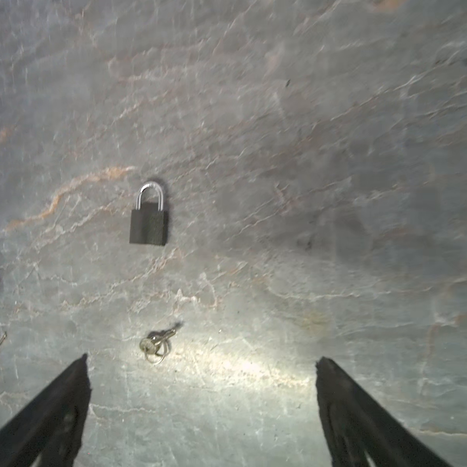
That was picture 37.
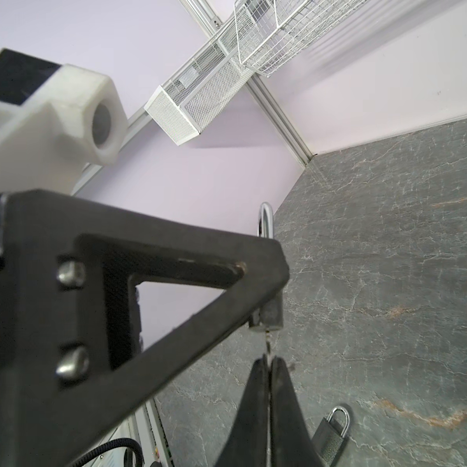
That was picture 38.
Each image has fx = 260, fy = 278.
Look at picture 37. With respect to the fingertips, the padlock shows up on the left side of the frame.
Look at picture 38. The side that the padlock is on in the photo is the right.
